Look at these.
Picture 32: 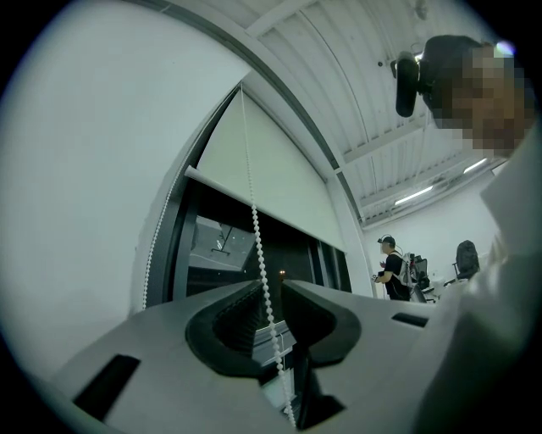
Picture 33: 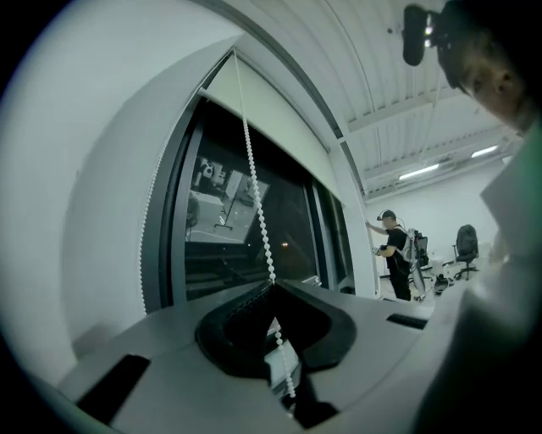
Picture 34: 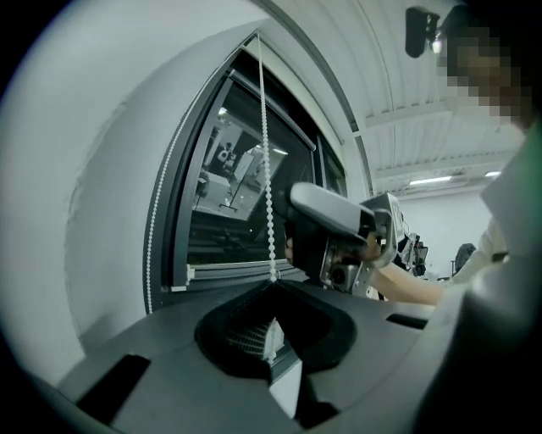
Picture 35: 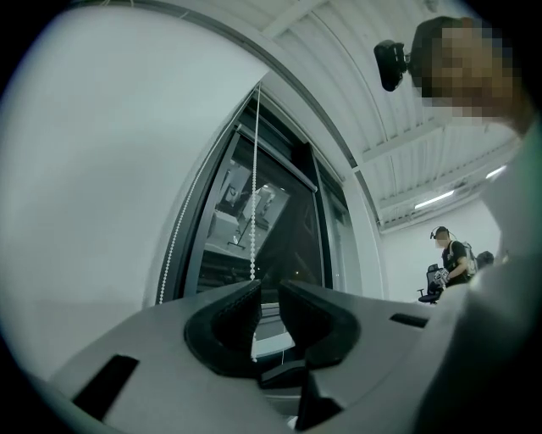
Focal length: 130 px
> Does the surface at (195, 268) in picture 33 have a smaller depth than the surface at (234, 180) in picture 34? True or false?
true
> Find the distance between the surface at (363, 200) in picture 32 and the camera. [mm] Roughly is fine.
2517 mm
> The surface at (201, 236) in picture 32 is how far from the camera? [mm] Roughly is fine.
319 mm
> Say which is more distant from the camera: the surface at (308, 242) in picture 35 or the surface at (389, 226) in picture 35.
the surface at (389, 226) in picture 35
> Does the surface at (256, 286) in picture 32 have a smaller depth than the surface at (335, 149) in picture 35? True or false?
true
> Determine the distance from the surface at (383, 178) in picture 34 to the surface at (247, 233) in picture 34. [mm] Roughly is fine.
3184 mm
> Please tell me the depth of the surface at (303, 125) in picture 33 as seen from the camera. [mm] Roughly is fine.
930 mm
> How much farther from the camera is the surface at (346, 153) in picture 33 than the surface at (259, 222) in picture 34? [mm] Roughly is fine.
1172 mm
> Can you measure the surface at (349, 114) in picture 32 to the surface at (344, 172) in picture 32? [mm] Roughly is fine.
757 mm
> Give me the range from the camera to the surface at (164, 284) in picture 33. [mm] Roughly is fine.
198 mm
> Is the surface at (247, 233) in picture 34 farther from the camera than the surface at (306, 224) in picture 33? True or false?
false
